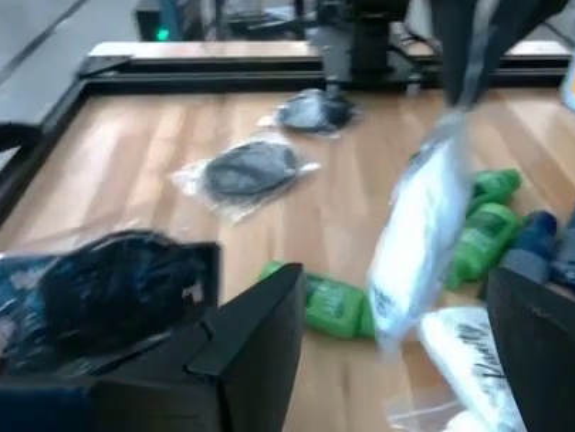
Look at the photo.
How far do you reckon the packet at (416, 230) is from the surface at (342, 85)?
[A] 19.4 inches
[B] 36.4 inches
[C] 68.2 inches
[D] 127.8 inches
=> A
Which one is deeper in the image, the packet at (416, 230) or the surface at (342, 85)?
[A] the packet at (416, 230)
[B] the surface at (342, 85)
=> B
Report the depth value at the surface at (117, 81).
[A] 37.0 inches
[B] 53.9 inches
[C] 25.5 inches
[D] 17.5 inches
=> C
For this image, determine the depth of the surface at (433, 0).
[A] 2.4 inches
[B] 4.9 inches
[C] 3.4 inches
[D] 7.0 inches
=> D
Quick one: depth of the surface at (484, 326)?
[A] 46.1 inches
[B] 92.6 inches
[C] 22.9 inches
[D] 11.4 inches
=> D
